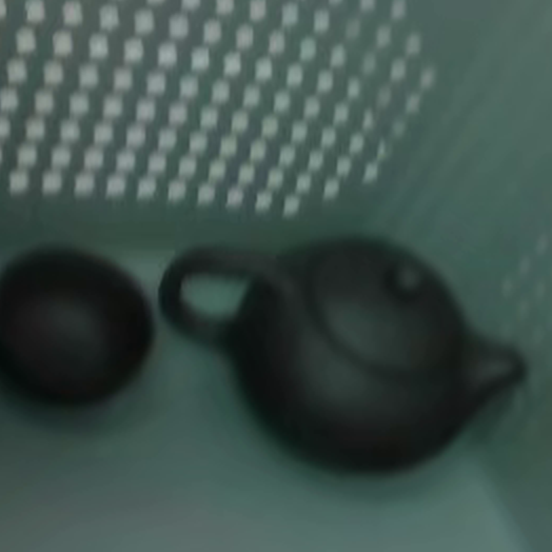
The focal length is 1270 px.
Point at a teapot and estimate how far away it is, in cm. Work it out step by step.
Pixel: (355, 352)
Endpoints: (257, 253), (448, 443)
Size in the image = √((448 − 257)² + (443 − 253)²) = 269 px
Physical size ≈ 8.5 cm
Distance = focal length × physical size ÷ size in the image = 1270 × 8.5 ÷ 269 = 40.1 cm
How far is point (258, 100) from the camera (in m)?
0.381
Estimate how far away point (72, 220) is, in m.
0.397
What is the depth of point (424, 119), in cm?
40.7
